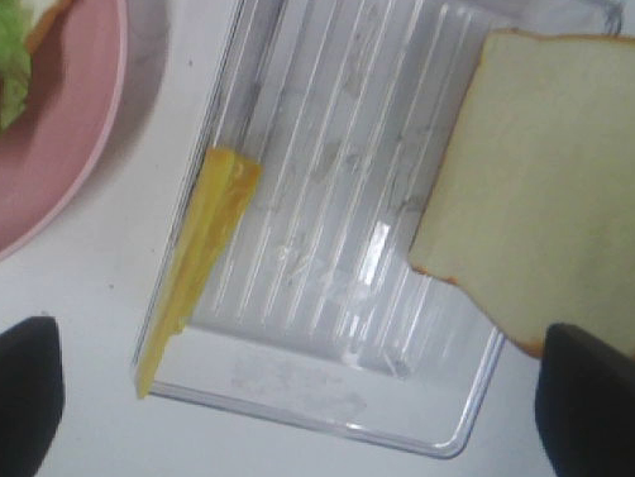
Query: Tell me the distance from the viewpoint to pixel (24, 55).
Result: 219 millimeters
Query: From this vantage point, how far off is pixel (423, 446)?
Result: 309 millimeters
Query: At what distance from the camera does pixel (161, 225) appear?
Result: 264 millimeters
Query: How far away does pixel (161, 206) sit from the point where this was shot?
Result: 262 millimeters
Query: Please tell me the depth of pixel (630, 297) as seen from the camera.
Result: 163 millimeters
